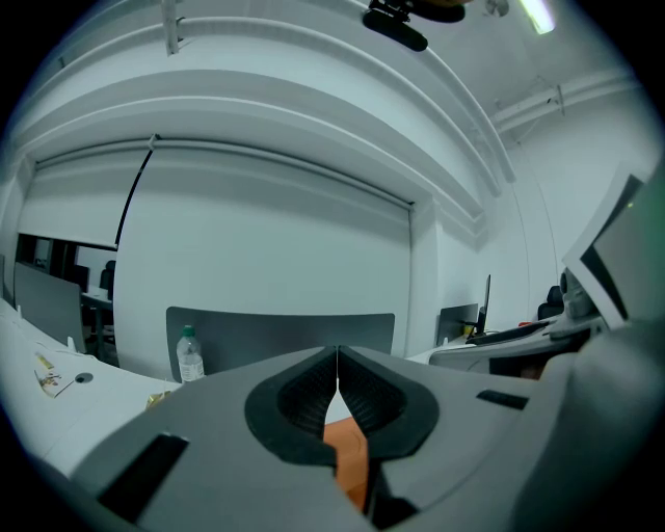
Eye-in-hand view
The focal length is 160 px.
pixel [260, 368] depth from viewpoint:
69 mm
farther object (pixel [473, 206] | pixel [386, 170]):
pixel [473, 206]
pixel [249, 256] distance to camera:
679 mm
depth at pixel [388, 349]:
643 mm
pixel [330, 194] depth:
891 mm
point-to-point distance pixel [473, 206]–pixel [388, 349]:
1756 mm
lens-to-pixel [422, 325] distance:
976 mm
